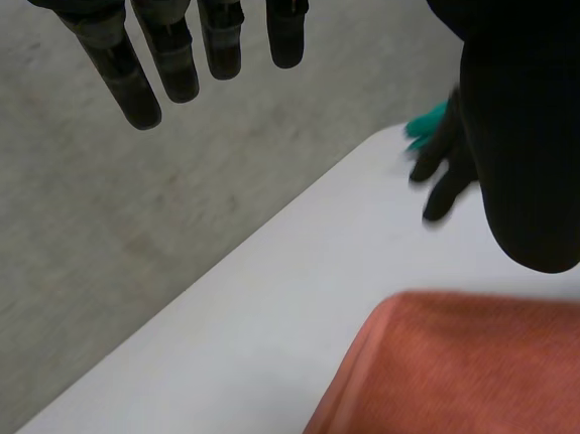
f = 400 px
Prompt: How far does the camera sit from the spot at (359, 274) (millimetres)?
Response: 441

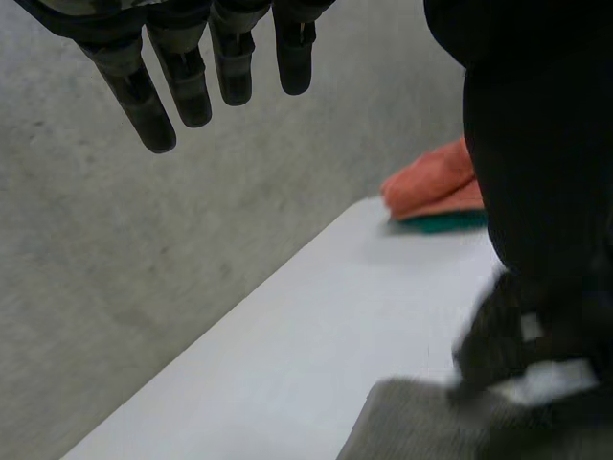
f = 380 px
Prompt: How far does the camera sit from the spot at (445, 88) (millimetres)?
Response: 1450

